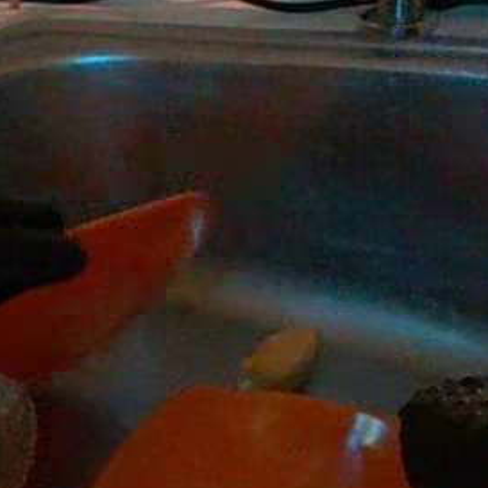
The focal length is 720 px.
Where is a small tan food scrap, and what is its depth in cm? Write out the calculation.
Location: (279, 354)
Opposite edges: (247, 356), (316, 361)
Span in the image = sqrt((316 - 247)**2 + (361 - 356)**2) = 69 px
Actual span ~ 4.5 cm
Distance = focal length * actual span / span in the image = 720 * 4.5 / 69 = 47.0 cm
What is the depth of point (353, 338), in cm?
47.1
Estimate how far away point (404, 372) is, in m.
0.45
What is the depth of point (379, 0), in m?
0.41
